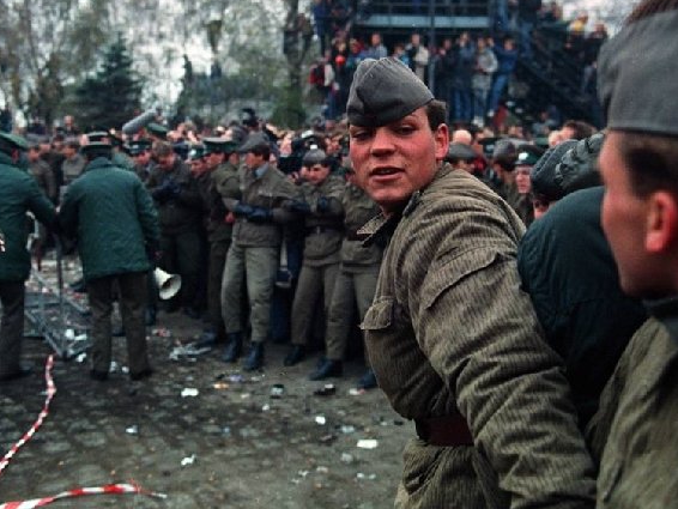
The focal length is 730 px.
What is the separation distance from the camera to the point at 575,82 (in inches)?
844

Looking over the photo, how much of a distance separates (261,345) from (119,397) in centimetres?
157

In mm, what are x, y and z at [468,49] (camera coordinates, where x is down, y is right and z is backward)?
(-4952, 3142, -17692)

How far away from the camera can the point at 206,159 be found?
29.2ft

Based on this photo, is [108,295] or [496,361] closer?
[496,361]

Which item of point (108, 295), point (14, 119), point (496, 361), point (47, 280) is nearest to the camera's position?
point (496, 361)

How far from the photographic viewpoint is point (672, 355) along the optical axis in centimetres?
109

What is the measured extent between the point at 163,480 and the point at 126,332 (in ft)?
8.45

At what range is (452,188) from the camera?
1932 millimetres

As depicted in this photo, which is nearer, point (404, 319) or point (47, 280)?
point (404, 319)

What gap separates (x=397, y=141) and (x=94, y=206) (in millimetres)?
5386

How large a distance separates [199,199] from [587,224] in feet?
26.0

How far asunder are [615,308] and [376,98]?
3.29ft

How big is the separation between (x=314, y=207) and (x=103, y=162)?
212 cm

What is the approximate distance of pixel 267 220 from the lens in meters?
7.52

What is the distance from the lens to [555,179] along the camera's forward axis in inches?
81.4

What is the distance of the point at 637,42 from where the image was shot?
111 cm

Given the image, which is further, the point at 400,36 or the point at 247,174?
the point at 400,36

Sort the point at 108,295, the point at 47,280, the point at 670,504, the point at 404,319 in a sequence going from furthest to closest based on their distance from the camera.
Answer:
the point at 47,280 > the point at 108,295 > the point at 404,319 > the point at 670,504

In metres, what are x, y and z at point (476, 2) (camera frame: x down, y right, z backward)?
(-7.24, 3.95, -21.08)

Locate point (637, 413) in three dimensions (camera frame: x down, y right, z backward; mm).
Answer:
(241, 452, -1107)

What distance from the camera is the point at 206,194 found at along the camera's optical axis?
8.88 m

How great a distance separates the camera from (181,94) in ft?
120
